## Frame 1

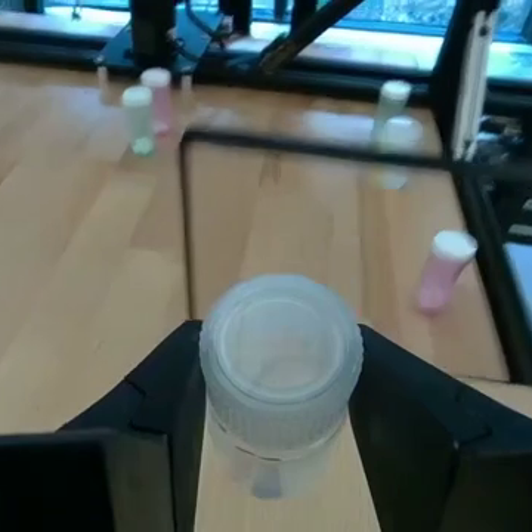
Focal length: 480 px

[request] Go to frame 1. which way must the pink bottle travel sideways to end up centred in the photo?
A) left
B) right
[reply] A)
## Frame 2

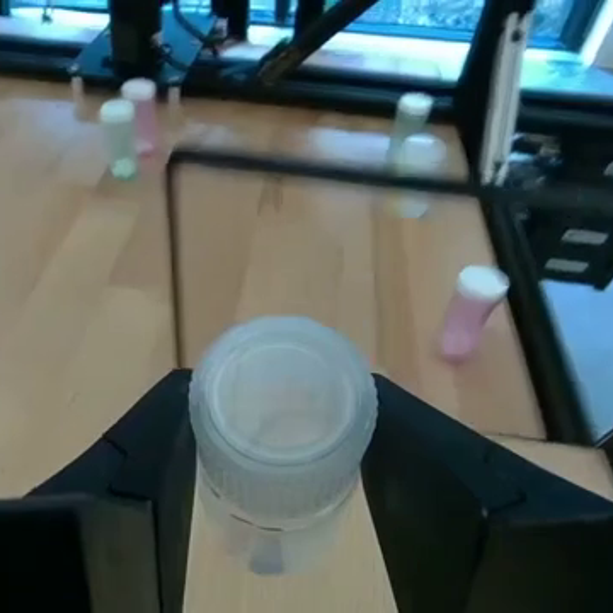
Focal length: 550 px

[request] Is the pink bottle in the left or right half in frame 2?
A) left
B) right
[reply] B)
